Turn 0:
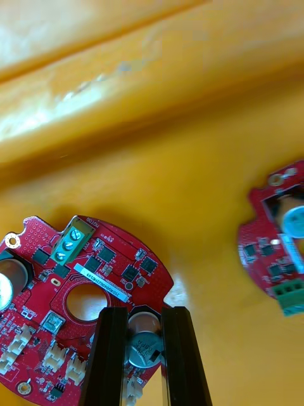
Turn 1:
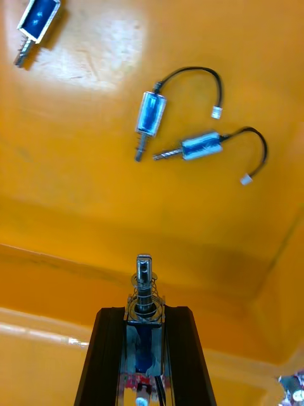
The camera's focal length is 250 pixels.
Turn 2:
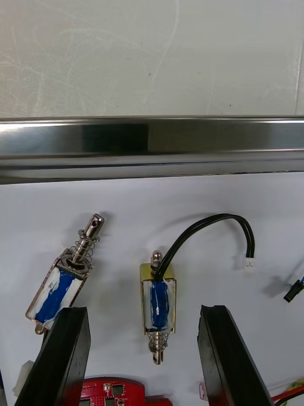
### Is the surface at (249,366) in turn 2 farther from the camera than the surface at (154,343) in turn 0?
no

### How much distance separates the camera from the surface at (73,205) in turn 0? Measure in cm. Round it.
13

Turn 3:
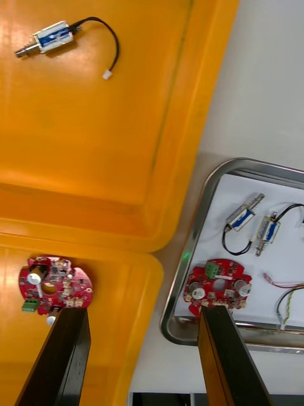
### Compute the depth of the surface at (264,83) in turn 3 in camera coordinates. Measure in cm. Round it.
26

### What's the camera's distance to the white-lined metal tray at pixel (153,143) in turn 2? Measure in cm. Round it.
8

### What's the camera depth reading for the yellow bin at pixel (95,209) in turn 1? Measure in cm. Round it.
23

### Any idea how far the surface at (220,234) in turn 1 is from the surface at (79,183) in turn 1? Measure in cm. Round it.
14

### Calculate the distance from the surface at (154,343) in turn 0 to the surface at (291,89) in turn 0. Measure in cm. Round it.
12

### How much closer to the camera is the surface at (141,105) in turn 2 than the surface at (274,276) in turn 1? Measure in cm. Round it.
14

